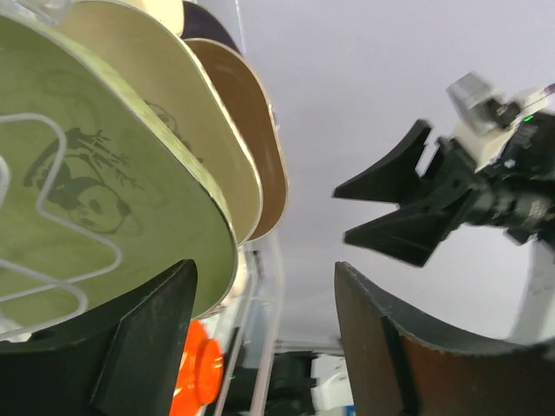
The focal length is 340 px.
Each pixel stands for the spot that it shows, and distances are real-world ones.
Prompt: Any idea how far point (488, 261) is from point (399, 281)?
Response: 0.182 m

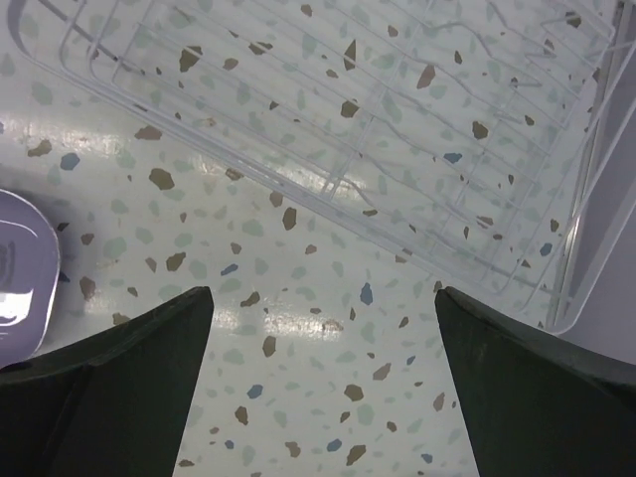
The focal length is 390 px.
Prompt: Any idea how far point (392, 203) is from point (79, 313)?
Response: 0.291 m

